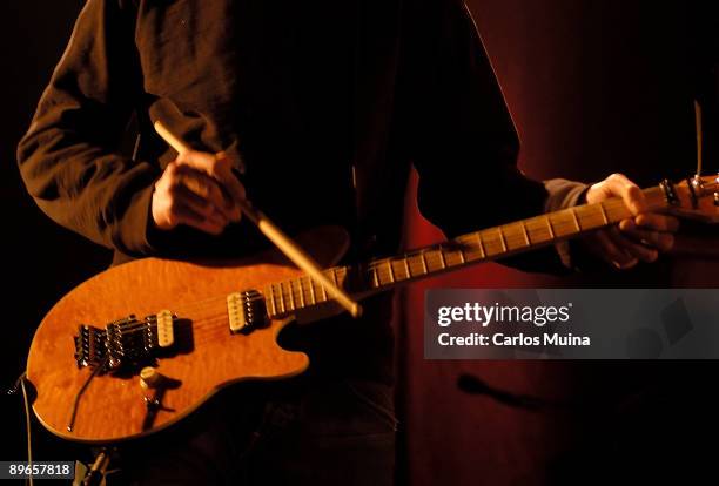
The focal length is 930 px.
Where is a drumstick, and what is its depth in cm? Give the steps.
Pixel: (277, 236)
Endpoints: (155, 123), (360, 314)
Size in the image = sqrt((360 - 155)^2 + (314 - 123)^2) = 280 px
Actual size ≈ 30.2 cm
Distance from the camera = focal length * actual size / size in the image = 930 * 30.2 / 280 = 100.3 cm
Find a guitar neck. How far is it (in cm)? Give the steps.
Pixel: (455, 254)
Endpoints: (268, 303), (663, 197)
Size in the image = sqrt((663 - 268)^2 + (303 - 197)^2) = 409 px
Actual size ≈ 46.3 cm
Distance from the camera = focal length * actual size / size in the image = 930 * 46.3 / 409 = 105.3 cm
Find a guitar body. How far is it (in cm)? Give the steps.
Pixel: (189, 364)
Endpoints: (34, 402), (347, 247)
Size in the image = sqrt((347 - 34)^2 + (402 - 247)^2) = 349 px
Actual size ≈ 40.5 cm
Distance from the camera = focal length * actual size / size in the image = 930 * 40.5 / 349 = 107.9 cm
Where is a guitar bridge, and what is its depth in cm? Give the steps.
Pixel: (125, 342)
Endpoints: (75, 355), (173, 330)
Size in the image = sqrt((173 - 75)^2 + (355 - 330)^2) = 101 px
Actual size ≈ 11.7 cm
Distance from the camera = focal length * actual size / size in the image = 930 * 11.7 / 101 = 107.7 cm
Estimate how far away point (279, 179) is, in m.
1.086
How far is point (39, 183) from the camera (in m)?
1.143
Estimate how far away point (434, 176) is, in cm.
124.1
